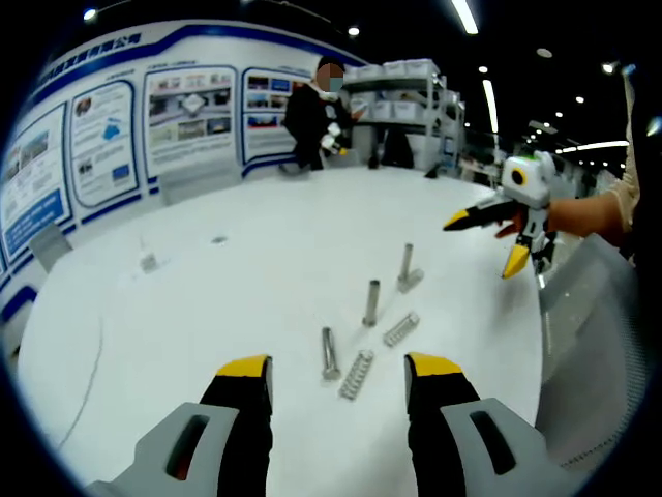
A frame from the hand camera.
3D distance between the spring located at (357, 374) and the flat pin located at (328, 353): 0.035 m
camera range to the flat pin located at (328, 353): 0.198 m
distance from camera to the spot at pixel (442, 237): 0.455 m
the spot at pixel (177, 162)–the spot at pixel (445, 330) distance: 2.165 m
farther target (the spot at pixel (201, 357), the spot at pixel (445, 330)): the spot at pixel (445, 330)
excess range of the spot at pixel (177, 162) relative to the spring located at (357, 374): 1.278 m
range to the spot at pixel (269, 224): 0.509 m
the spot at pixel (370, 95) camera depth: 2.863 m
